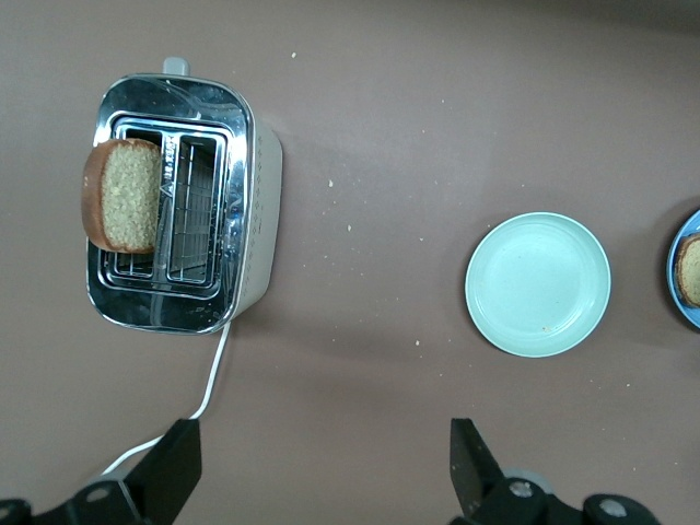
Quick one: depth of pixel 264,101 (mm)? 574 millimetres.
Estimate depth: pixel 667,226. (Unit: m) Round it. 0.59 metres.
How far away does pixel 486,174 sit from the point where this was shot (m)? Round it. 0.58 metres.
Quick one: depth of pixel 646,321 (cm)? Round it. 60 centimetres.
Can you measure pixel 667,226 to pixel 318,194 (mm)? 489 millimetres.
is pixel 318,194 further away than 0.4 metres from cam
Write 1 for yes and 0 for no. 1
